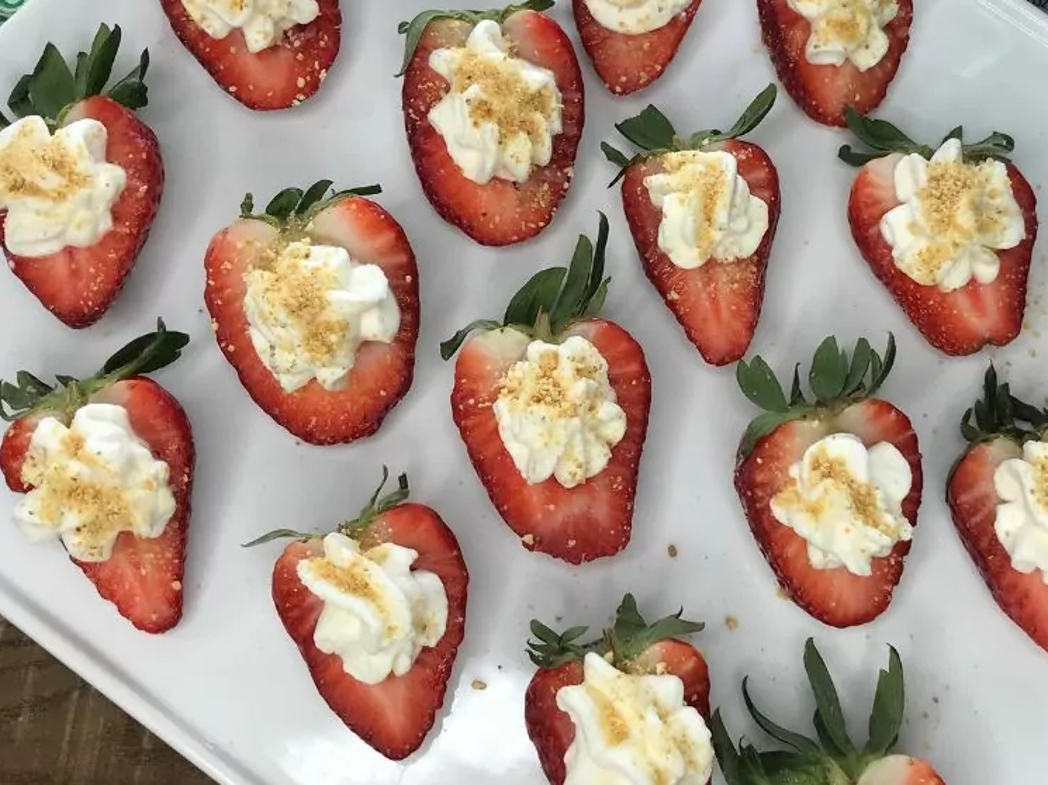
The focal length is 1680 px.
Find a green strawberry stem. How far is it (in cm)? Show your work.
Location: (819, 750)
Opposite edges: (725, 777), (903, 699)
Size in the image = √((903 - 725)² + (777 - 699)²) = 194 px
Actual size ≈ 3.6 cm
Distance from the camera = focal length × actual size / size in the image = 1680 × 3.6 / 194 = 31.2 cm
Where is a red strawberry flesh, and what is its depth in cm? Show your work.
Location: (135, 556)
Opposite edges: (116, 384), (155, 630)
Size in the image = √((155 - 116)² + (630 - 384)²) = 249 px
Actual size ≈ 4.7 cm
Distance from the camera = focal length × actual size / size in the image = 1680 × 4.7 / 249 = 31.7 cm
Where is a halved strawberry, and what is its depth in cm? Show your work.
Location: (484, 377)
Opposite edges: (546, 273), (566, 560)
Size in the image = √((566 - 546)² + (560 - 273)²) = 288 px
Actual size ≈ 5.5 cm
Distance from the camera = focal length × actual size / size in the image = 1680 × 5.5 / 288 = 32.1 cm
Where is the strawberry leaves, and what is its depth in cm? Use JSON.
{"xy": [61, 86], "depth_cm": 32.6}
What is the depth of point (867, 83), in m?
0.338
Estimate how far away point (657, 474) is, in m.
0.330
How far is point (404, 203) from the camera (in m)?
0.339
